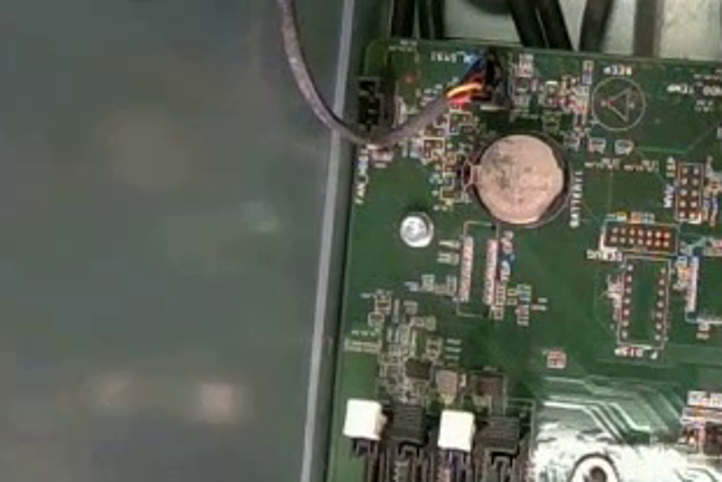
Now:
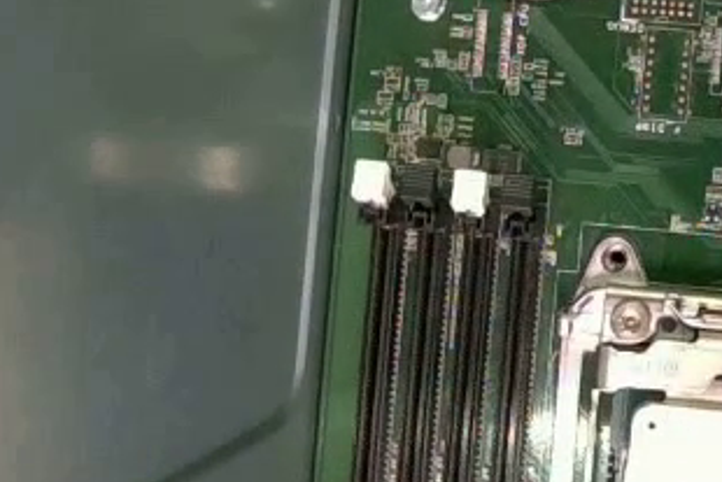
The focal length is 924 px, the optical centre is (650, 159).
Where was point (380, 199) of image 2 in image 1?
[372, 434]
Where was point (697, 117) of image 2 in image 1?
[673, 343]
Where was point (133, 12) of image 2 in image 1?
[136, 354]
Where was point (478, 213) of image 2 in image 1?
[464, 450]
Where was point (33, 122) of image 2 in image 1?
out of view
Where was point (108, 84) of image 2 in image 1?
[114, 431]
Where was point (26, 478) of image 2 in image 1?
out of view
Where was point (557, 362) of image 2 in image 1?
out of view
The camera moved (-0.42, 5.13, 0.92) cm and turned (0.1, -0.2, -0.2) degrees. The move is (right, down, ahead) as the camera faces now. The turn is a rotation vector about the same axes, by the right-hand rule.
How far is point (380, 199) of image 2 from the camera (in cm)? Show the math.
In image 1: (372, 434)
Lens distortion: small
Corrected for the turn = (372, 434) rotated by (-0.1, 0.2, 0.2) degrees = (374, 435)
Parallax in y = 435 - 199 = 236 px
Pixels from centre = 435 - 159 = 276 px
Depth = (focal length * move down - pixels from centre * move ahead) / parallax = (924 * 5.13 - 276 * 0.92) / 236 = (4740.12 - 253.92) / 236 = 4486.2 / 236 = 19.0 cm
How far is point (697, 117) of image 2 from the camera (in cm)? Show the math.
In image 1: (673, 343)
Lens distortion: small
Corrected for the turn = (673, 343) rotated by (-0.1, 0.2, 0.2) degrees = (676, 345)
Parallax in y = 345 - 117 = 228 px
Pixels from centre = 345 - 159 = 186 px
Depth = (focal length * move down - pixels from centre * move ahead) / parallax = (924 * 5.13 - 186 * 0.92) / 228 = (4740.12 - 171.12) / 228 = 4569 / 228 = 20.0 cm
